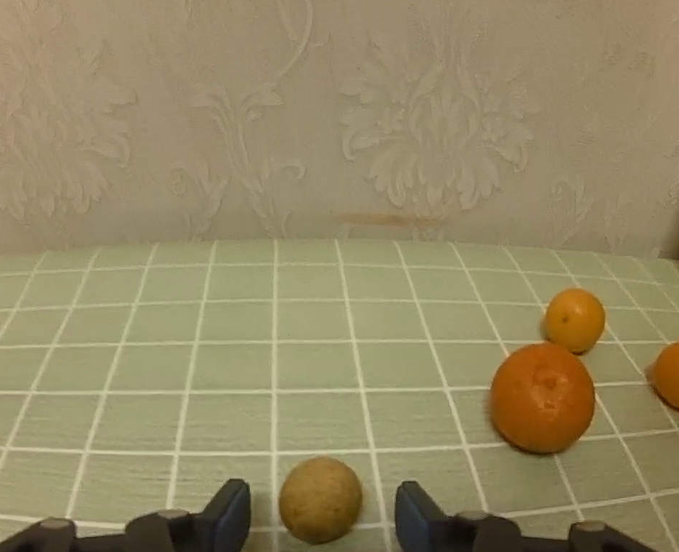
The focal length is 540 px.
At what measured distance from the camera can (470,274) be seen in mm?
319

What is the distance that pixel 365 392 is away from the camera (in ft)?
0.74

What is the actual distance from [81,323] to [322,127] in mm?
187

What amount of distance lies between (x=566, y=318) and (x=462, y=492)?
11.2 cm

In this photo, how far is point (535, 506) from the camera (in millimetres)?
176

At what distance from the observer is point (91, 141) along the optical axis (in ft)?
1.04

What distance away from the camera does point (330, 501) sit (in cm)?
15.2

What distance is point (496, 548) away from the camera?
82 millimetres

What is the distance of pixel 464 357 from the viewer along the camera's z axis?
0.25 m

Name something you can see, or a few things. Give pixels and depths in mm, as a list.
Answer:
- small tan round fruit (320, 498): 152 mm

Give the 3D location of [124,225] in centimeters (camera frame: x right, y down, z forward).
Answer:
(-14.7, -3.8, 35.0)

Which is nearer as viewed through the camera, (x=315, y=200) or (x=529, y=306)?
(x=529, y=306)

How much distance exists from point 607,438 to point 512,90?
0.759 feet

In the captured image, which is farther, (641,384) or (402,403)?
(641,384)

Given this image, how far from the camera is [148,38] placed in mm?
293

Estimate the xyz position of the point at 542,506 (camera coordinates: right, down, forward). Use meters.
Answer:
(0.076, 0.083, 0.176)

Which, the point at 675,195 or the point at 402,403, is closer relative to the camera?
the point at 402,403

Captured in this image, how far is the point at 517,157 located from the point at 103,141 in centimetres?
27.6
